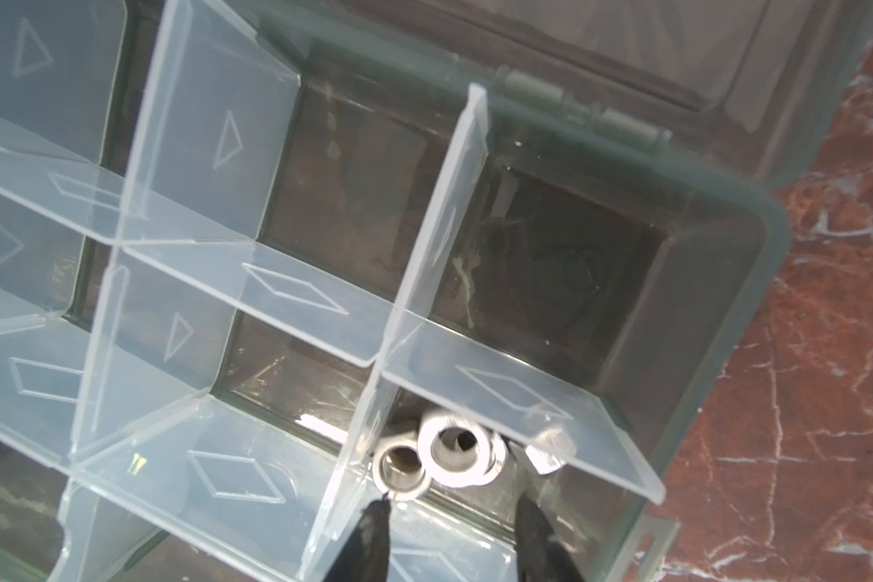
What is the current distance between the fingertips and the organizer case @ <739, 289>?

approximately 8.8 centimetres

